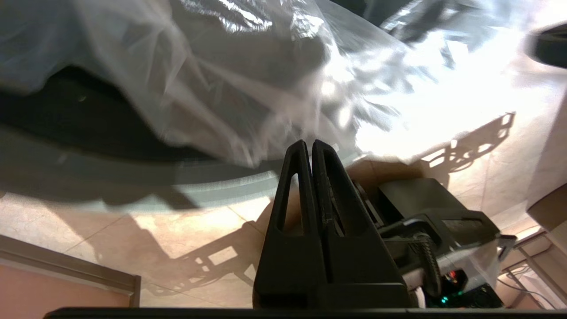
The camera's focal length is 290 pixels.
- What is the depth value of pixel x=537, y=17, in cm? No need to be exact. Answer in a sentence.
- The camera is separated from pixel x=537, y=17 by 55 cm.
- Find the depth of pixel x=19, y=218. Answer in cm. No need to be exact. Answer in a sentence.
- Measured from the camera, pixel x=19, y=218 is 48 cm away.
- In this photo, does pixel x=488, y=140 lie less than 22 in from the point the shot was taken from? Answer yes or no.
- No.
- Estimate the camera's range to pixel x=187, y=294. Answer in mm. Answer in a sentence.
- From the viewpoint of this photo, pixel x=187, y=294 is 805 mm away.
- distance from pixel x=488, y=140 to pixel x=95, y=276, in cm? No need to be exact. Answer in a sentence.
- Measured point to point, pixel x=488, y=140 and pixel x=95, y=276 are 102 cm apart.
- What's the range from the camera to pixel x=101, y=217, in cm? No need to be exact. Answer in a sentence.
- From the lens, pixel x=101, y=217 is about 54 cm away.
